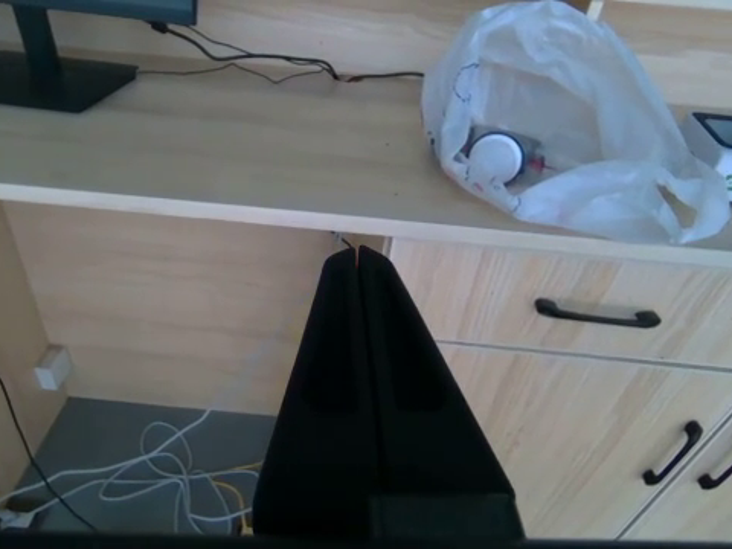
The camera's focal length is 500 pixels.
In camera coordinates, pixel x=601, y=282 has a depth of 53.2 cm.
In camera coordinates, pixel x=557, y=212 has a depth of 47.7 cm.
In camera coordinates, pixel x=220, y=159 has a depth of 55.1 cm.
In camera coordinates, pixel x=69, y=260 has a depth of 107.8 cm.
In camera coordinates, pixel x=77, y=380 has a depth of 131.3 cm.
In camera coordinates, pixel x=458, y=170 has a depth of 50.6 cm.
